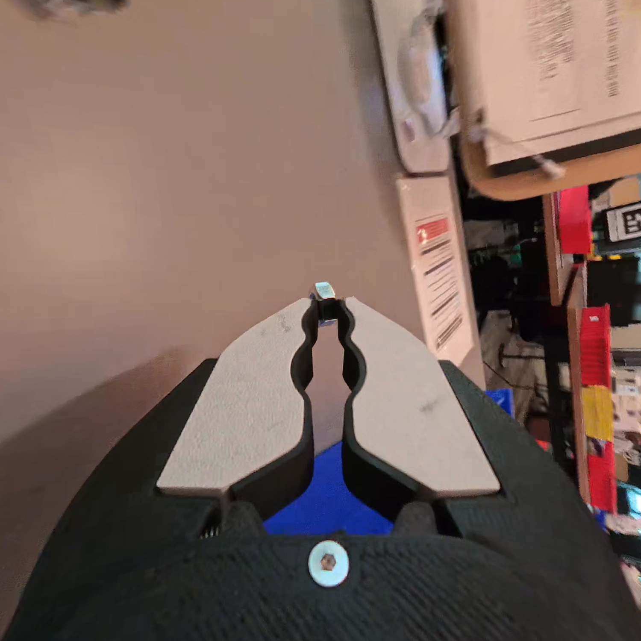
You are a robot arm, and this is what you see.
1. Not the pixel distance, the real one: how far is the point at (3, 25) from the point at (9, 156) (mm)? Tell me briefly.
Approximately 54 millimetres.
2. Compare the depth of the point at (3, 25) and the point at (417, 263). Which is farther? Answer in a sentence.
The point at (417, 263) is more distant.
3. Does the point at (523, 373) lie farther from the camera than the point at (9, 156)?
yep
4. Depth estimate for the point at (60, 469), please. Report lengths in mm. Tell me briefly.
Estimated at 150 millimetres.
5. The point at (165, 626) or the point at (172, 108), farther from camera? Answer in a sentence.
The point at (172, 108) is deeper.
